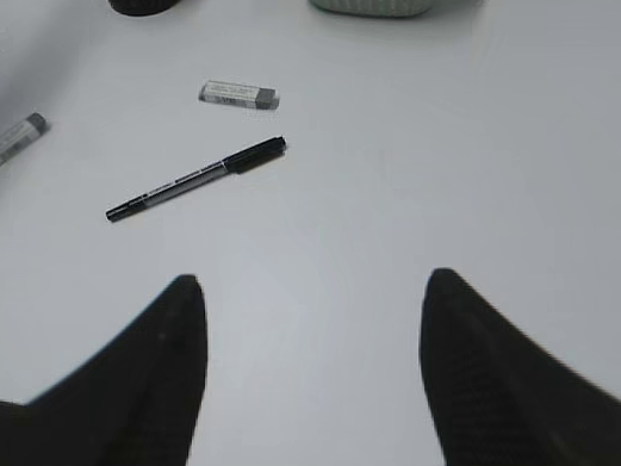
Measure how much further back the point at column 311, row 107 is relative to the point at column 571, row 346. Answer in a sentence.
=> How much farther the point at column 311, row 107 is than the point at column 571, row 346 from the camera: 11.5 cm.
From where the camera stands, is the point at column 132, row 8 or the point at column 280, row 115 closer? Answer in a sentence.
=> In this photo, of the point at column 132, row 8 and the point at column 280, row 115, the one closer to the camera is the point at column 280, row 115.
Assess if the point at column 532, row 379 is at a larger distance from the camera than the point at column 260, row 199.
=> no
